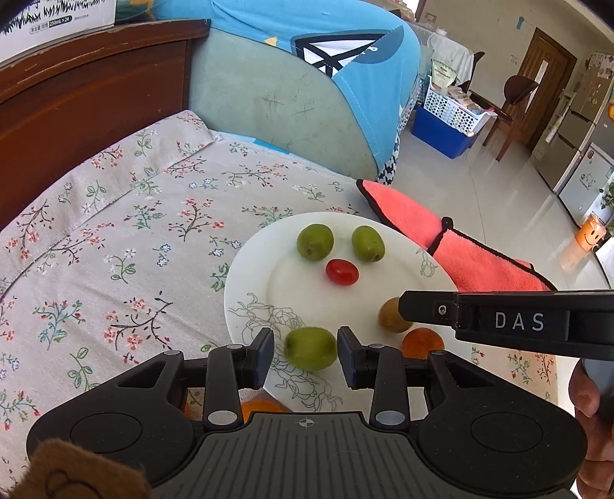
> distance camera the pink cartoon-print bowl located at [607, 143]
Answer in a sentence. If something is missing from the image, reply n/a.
n/a
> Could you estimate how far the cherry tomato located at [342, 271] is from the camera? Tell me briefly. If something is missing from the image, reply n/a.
Looks like 22.9 centimeters.
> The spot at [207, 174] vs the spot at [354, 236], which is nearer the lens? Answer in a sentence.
The spot at [354, 236] is the nearer one.
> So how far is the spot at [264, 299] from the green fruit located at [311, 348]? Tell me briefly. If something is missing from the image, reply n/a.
Approximately 6.5 centimeters.
